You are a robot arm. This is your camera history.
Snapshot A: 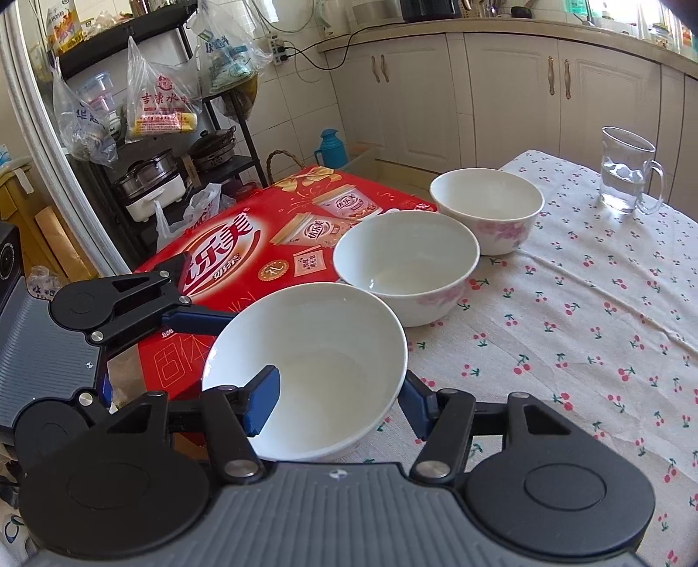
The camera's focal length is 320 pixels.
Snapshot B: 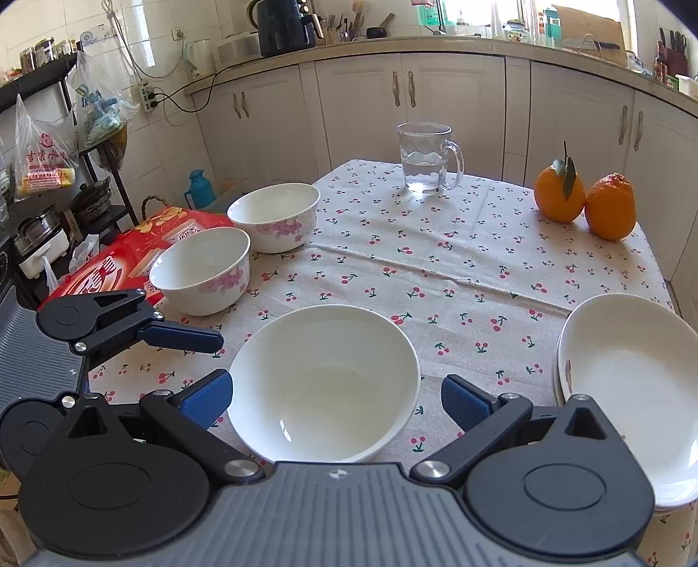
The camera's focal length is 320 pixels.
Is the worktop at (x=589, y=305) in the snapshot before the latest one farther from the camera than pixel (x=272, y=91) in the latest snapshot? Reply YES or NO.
NO
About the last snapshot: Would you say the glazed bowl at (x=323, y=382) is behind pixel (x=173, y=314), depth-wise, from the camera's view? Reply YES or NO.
NO
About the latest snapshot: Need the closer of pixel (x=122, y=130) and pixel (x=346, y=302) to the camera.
pixel (x=346, y=302)
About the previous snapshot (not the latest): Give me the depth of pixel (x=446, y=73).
102.3 centimetres
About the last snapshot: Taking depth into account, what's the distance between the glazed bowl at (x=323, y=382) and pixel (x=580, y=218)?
43.9 centimetres
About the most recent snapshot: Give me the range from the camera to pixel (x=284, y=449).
15.5 centimetres
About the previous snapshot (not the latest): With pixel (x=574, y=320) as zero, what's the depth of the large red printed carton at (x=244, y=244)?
24.4 centimetres
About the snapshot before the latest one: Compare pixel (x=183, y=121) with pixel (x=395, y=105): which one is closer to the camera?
pixel (x=183, y=121)
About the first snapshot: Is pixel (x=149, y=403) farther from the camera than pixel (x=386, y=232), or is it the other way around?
pixel (x=386, y=232)
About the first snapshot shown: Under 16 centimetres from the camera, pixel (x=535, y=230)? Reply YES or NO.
NO
